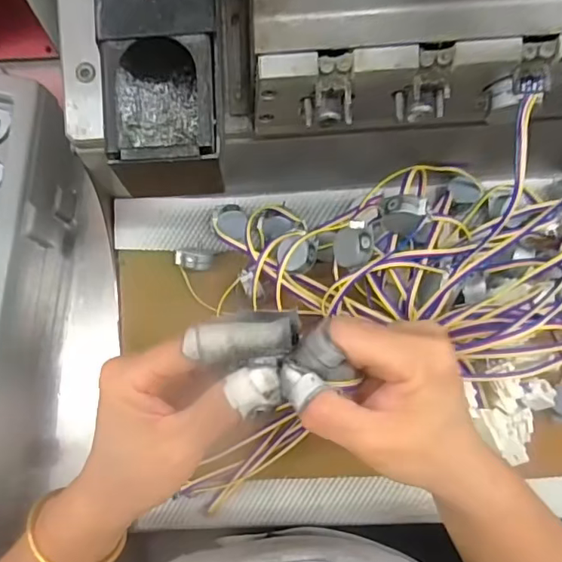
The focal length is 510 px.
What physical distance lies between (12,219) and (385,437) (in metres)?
0.314

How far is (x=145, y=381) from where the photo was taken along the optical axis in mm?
214

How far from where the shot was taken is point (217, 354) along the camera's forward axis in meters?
0.220

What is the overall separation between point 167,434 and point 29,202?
0.257m

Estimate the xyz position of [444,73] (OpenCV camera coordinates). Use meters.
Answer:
(0.071, -0.089, 0.266)

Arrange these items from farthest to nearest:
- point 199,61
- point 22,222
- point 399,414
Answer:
point 22,222 > point 199,61 > point 399,414

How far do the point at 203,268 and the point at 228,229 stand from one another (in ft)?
0.115

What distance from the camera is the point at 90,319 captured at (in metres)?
0.540

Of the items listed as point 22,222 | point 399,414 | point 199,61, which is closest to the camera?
point 399,414

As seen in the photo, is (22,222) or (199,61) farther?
(22,222)

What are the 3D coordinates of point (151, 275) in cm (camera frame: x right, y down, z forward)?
(-10.5, -0.2, 40.4)

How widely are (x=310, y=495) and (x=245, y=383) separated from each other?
0.229 m

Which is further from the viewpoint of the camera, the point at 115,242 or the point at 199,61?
the point at 115,242

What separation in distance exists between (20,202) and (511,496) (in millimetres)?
374

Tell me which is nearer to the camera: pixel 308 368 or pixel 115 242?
pixel 308 368

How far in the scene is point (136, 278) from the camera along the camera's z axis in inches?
15.81

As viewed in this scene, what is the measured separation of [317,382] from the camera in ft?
0.730

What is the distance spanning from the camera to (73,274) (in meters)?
0.493

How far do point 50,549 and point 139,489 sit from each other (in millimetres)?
69

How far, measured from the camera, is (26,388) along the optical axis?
1.349 feet

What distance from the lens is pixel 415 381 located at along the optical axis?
0.715ft

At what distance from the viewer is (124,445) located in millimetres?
214

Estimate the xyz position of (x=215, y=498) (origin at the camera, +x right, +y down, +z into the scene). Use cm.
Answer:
(-5.3, 17.8, 38.6)
